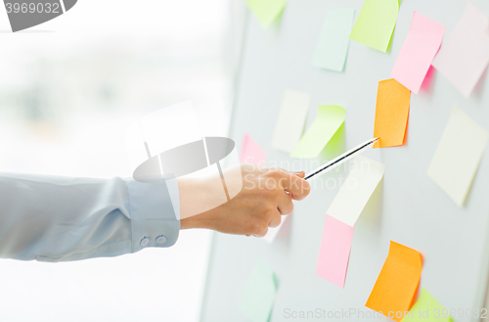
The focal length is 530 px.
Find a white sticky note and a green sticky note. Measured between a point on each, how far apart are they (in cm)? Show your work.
White sticky note: pixel (356, 190), depth ≈ 60.9 cm
Green sticky note: pixel (334, 39), depth ≈ 64.8 cm
Offset across the image ≈ 18.2 cm
Depth offset = 64.8 - 60.9 = 3.9 cm
Straight-line distance = √(offset across the image² + depth offset²) = √(18.2² + 3.9²) = 18.6 cm
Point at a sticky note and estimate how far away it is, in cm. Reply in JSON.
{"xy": [418, 52], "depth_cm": 54.5}
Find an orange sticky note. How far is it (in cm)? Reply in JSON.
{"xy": [396, 282], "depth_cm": 56.2}
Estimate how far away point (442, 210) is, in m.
0.525
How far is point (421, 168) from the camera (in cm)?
54.5
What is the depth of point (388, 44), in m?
0.579
